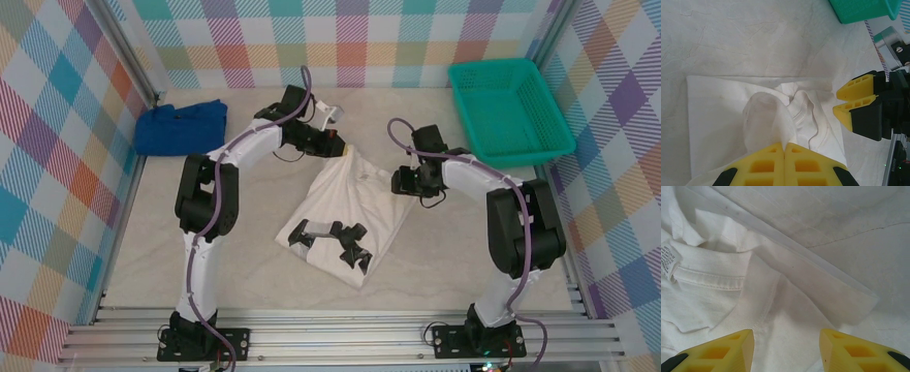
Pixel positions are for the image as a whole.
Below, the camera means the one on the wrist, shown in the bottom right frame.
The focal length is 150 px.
Q: For the log: distance between the sewn label seen at x=669, y=263 and the point at x=687, y=329?
(1) 10.3 centimetres (2) 18.5 centimetres (3) 33.2 centimetres (4) 5.7 centimetres
A: 4
Q: Now find how far the point at x=792, y=297 is from the point at x=809, y=308. Answer in cm.
A: 1.5 centimetres.
Q: Depth check: which is nearer the camera, the sewn label seen at x=669, y=263 or the point at x=864, y=347?
(1) the point at x=864, y=347 (2) the sewn label seen at x=669, y=263
A: 1
Q: camera to the point at x=792, y=297 distance pls
(1) 51.4 centimetres (2) 24.3 centimetres (3) 11.4 centimetres
A: 3
